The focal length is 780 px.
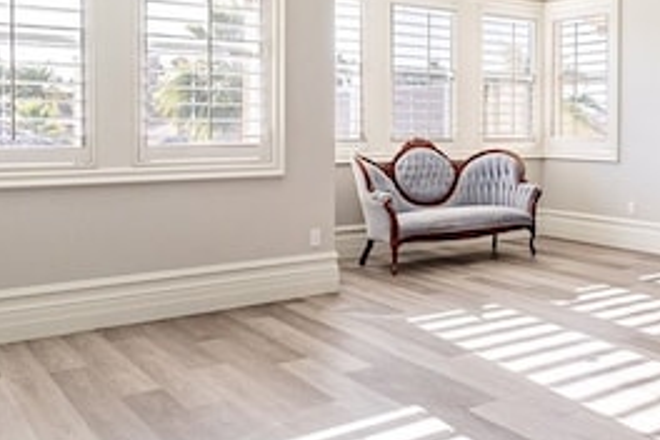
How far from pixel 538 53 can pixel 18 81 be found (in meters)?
5.29

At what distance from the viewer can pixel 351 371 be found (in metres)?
3.92

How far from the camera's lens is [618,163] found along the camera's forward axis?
7.28 meters

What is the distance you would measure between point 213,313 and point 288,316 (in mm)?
500

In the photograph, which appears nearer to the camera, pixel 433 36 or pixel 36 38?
pixel 36 38

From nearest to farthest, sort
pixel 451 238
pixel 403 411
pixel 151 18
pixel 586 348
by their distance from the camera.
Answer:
pixel 403 411
pixel 586 348
pixel 151 18
pixel 451 238

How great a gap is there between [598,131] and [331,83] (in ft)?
10.9

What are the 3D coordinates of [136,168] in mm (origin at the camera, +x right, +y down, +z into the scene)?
(-1139, -329, 5029)

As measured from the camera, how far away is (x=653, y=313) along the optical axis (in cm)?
476

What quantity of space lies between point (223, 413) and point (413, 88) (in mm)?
4529

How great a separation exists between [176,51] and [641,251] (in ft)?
15.0

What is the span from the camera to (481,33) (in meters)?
7.65

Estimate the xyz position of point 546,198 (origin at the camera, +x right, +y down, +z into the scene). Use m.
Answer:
(2.35, -0.23, 8.20)

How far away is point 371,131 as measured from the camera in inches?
279

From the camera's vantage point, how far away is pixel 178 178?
5139 mm

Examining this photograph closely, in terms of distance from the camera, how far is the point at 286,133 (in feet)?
17.9

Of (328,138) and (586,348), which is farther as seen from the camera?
(328,138)

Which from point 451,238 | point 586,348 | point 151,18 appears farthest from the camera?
point 451,238

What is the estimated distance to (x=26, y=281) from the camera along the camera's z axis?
483cm

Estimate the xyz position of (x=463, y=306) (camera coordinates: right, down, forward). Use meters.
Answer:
(0.90, 0.57, 5.15)

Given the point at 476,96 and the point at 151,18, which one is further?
the point at 476,96

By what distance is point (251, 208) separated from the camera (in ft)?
17.8

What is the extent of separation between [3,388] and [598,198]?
219 inches
